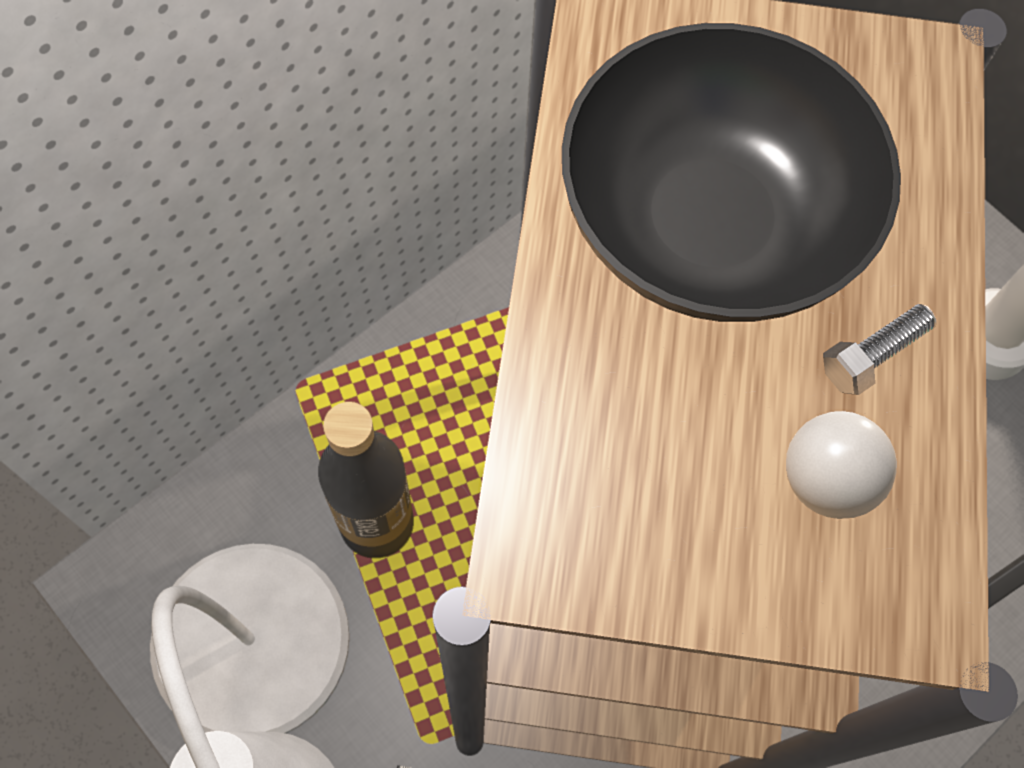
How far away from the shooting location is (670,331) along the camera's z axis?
48.8 centimetres

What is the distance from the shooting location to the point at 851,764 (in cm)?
90.6

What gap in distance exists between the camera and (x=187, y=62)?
117.1 centimetres

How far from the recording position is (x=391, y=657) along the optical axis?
92.6cm

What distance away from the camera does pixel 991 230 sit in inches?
42.49

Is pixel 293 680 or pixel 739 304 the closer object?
pixel 739 304

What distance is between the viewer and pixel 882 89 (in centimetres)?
53.4

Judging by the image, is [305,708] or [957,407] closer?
[957,407]

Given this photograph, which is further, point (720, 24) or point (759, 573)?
point (720, 24)

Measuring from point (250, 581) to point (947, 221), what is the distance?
0.61m

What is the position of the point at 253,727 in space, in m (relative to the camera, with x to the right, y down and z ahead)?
(-0.190, 0.253, 0.887)

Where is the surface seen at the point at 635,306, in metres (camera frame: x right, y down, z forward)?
(0.050, -0.032, 0.492)

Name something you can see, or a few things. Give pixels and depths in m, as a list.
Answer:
- bottle [365,483]: 0.803 m
- bolt [874,350]: 0.472 m

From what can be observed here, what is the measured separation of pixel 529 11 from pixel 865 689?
99.2 centimetres

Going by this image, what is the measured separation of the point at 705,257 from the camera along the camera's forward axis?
0.50 meters

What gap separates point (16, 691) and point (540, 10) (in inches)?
60.32

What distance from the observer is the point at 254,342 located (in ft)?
5.65

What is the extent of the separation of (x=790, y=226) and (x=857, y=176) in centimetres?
3.3
